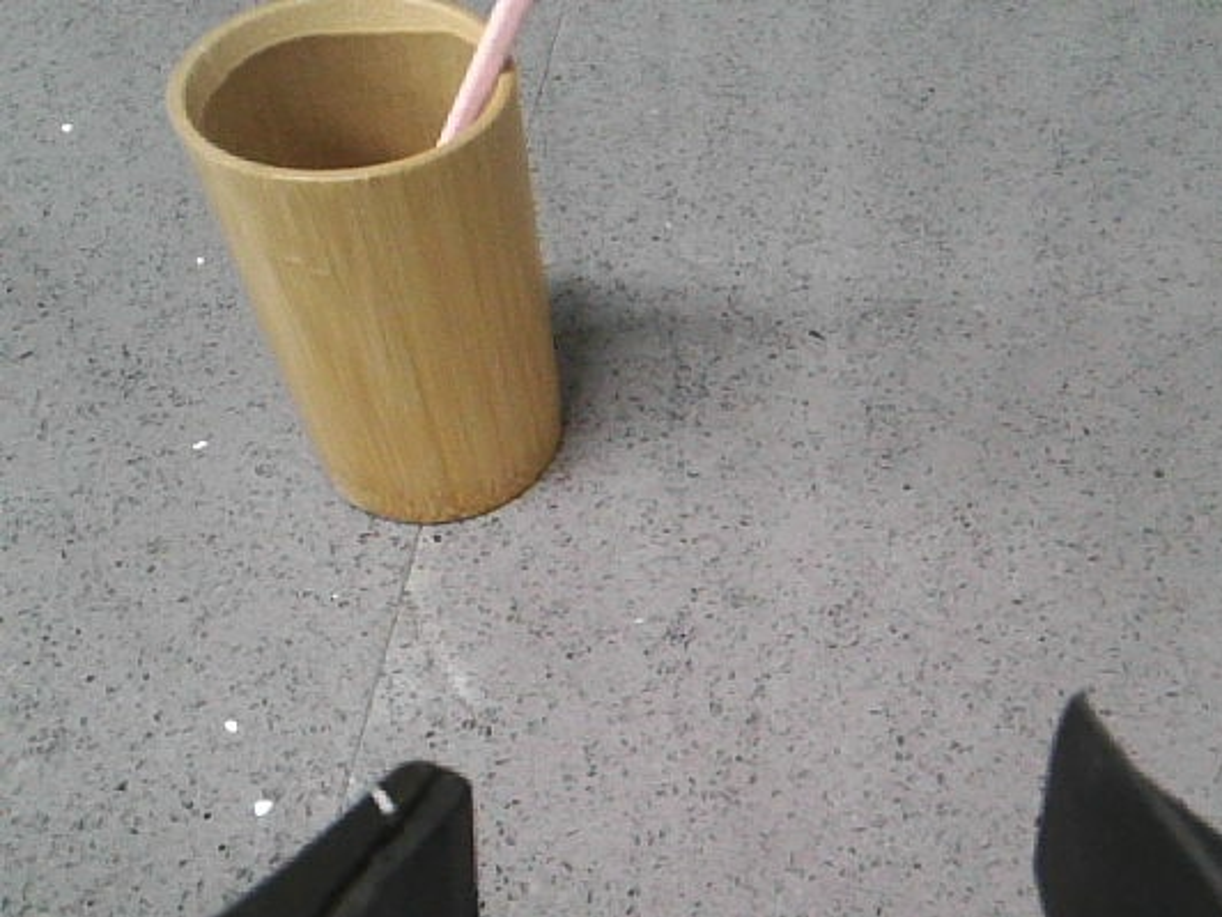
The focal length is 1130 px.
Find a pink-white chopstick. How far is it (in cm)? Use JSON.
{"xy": [488, 56], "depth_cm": 27.3}
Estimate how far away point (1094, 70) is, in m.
0.508
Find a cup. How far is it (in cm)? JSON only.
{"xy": [384, 251], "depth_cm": 26.9}
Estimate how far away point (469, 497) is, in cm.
35.0
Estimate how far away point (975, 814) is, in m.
0.305
